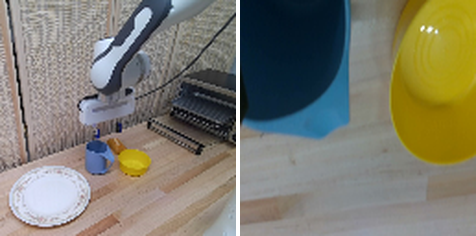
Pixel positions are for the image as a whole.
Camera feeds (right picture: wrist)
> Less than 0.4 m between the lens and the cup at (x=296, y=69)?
yes
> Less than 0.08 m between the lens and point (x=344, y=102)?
no
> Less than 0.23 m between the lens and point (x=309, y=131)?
yes
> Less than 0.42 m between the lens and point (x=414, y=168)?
yes
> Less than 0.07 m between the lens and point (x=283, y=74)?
no
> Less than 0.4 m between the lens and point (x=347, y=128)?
yes
